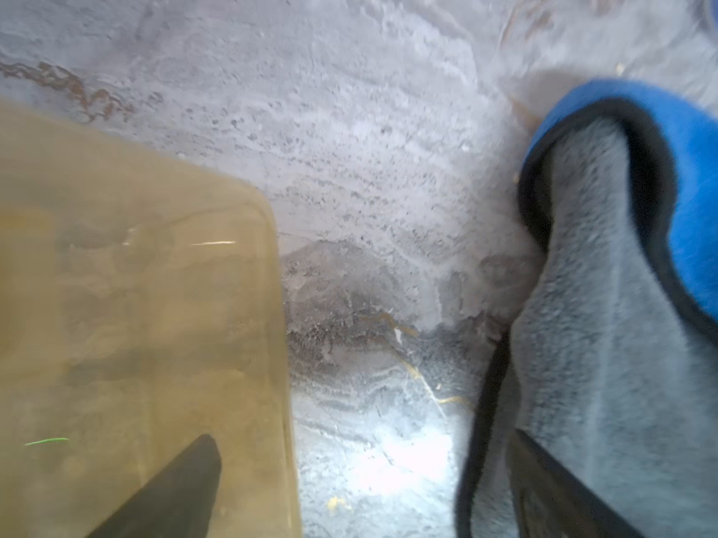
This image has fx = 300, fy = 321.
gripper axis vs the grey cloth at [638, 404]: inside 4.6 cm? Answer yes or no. No
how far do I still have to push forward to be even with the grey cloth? 2.0 cm
